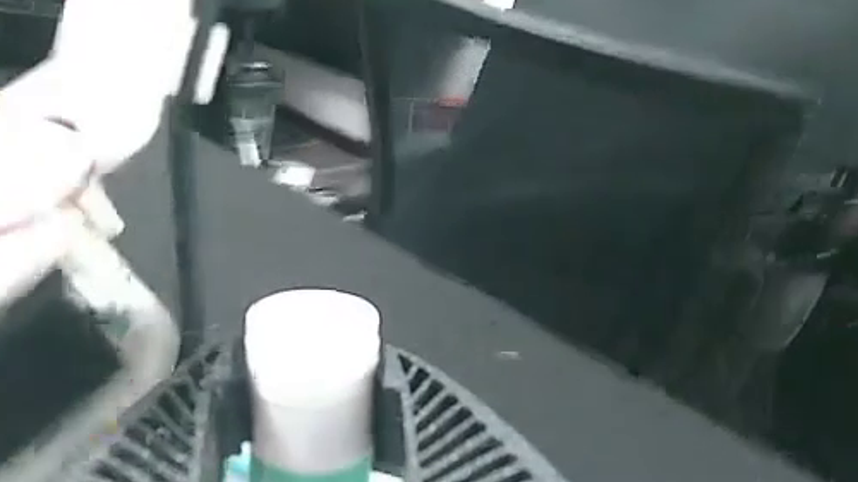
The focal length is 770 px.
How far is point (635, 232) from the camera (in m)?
0.70
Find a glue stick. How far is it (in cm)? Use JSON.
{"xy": [313, 340], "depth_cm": 12.4}
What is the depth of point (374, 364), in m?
0.13
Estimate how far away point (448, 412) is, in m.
0.11
